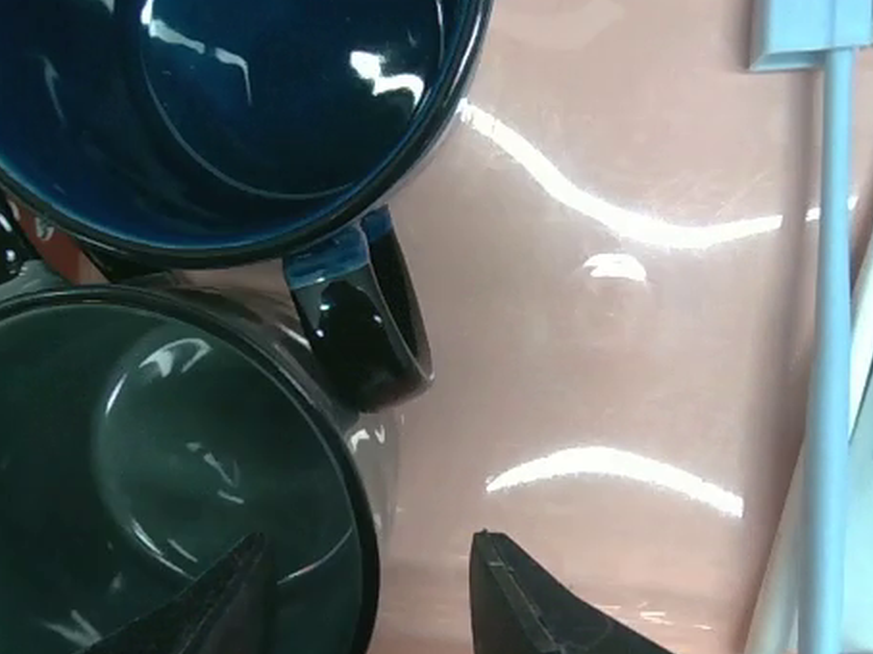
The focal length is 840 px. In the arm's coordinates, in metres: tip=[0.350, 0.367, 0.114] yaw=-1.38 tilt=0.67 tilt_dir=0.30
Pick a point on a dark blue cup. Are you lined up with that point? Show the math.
Dark blue cup: pixel (204, 110)
Spot straight below the gripper: (379, 441)
Offset right in the picture ≈ -0.043 m
Offset up in the picture ≈ 0.086 m
Picture right, in the arm's axes = (cos(yaw), sin(yaw)) = (cos(-1.38), sin(-1.38)) = (0.190, -0.982)
Picture up, in the arm's axes = (-sin(yaw), cos(yaw)) = (0.982, 0.190)
Move = offset right × picture right + offset up × picture up = -0.043 × (0.190, -0.982) + 0.086 × (0.982, 0.190) = (0.076, 0.059) m
New position = tip + move = (0.350, 0.367) + (0.076, 0.059) = (0.426, 0.426) m
Distance to move = √(0.076² + 0.059²) = 0.096 m
Lined up (within 0.02 m)? 0.096 ≥ 0.02, so no
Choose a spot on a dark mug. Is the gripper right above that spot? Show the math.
Dark mug: pixel (120, 427)
Spot straight below the gripper: (379, 441)
Offset right in the picture ≈ -0.057 m
Offset up in the picture ≈ 0.011 m
Picture right, in the arm's axes = (cos(yaw), sin(yaw)) = (cos(-1.38), sin(-1.38)) = (0.190, -0.982)
Picture up, in the arm's axes = (-sin(yaw), cos(yaw)) = (0.982, 0.190)
Move = offset right × picture right + offset up × picture up = -0.057 × (0.190, -0.982) + 0.011 × (0.982, 0.190) = (0.000, 0.058) m
New position = tip + move = (0.350, 0.367) + (0.000, 0.058) = (0.350, 0.425) m
Distance to move = √(0.000² + 0.058²) = 0.058 m
Lined up (within 0.02 m)? 0.058 ≥ 0.02, so no
